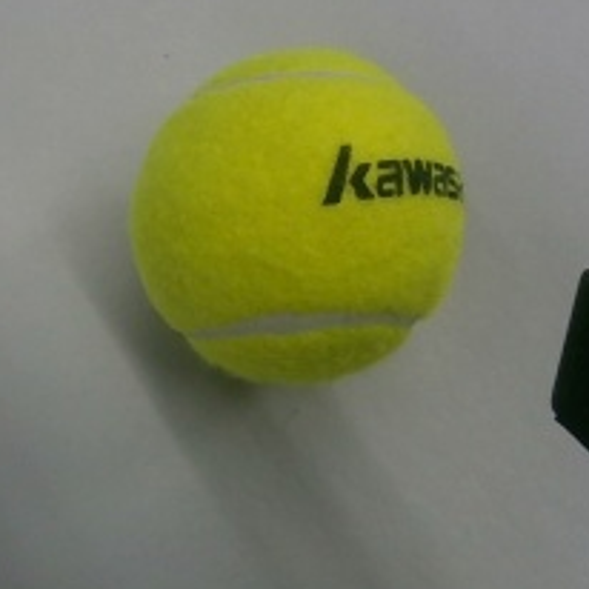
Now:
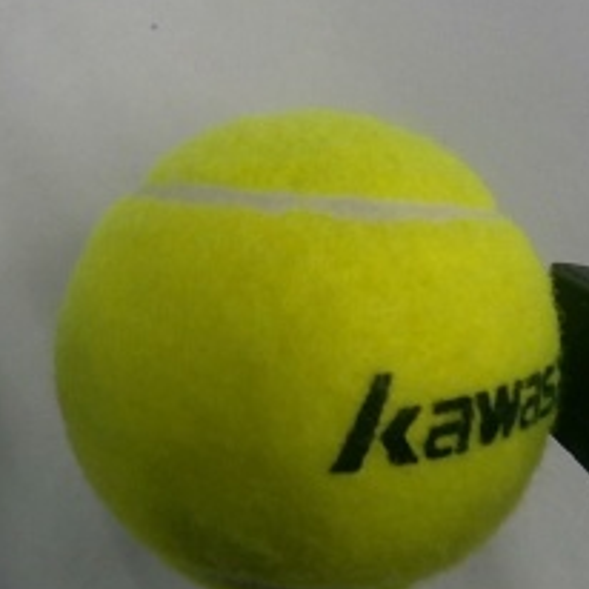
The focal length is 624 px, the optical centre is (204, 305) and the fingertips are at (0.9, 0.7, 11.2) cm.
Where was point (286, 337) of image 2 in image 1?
[288, 131]
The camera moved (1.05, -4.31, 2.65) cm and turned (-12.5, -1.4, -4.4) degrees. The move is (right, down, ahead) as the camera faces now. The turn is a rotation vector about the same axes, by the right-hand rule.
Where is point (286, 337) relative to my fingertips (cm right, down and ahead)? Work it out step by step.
In image 1: (288, 131)
Lens distortion: small
With the camera's turn undone = (288, 131) rotated by (12.5, 1.4, 4.4) degrees = (332, -20)
Disparity in y = -20 - 337 = -357 px
Pixels from centre = -20 - 305 = -325 px
Depth = (focal length · move down - pixels from centre · move ahead) / disparity = (624 · (-4.31) - (-325) · 2.65) / (-357) = (-2689.44 - (-861.25)) / (-357) = -1828.19 / (-357) = 5.1 cm
Right of the camera = (x - centre x) · depth / focal length = (286 - 204) · 5.1 / 624 = 0.7 cm
Down from the camera = (y - centre y) · depth / focal length = (337 - 305) · 5.1 / 624 = 0.3 cm
From the fingertips = (right, down, depth) - fingertips = (0.7, 0.3, 5.1) - (0.9, 0.7, 11.2) = (-0.2, -0.4, -6.1) cm
Would closing now pinch that exact spot? no
